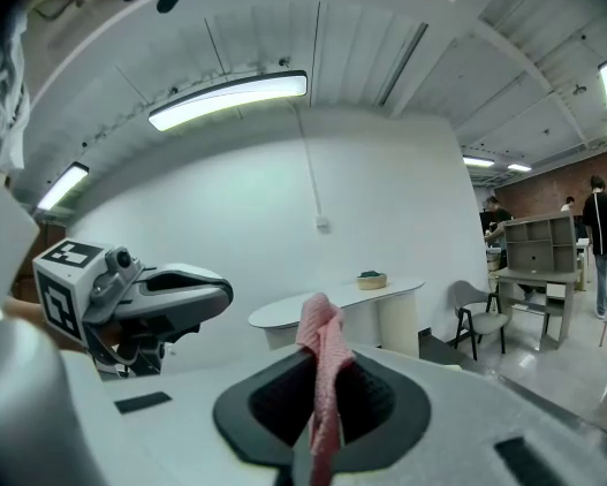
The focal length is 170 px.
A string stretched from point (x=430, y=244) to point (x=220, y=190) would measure 81.9 inches.
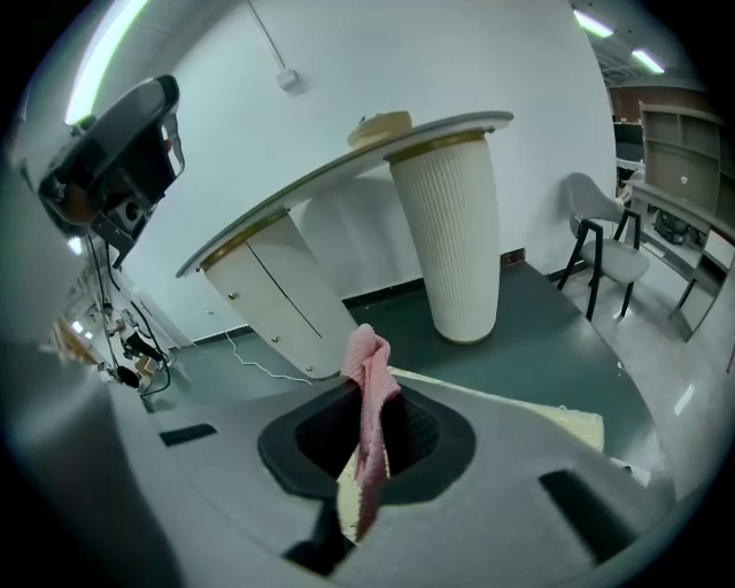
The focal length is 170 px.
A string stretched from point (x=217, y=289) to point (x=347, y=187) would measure 28.0 inches.
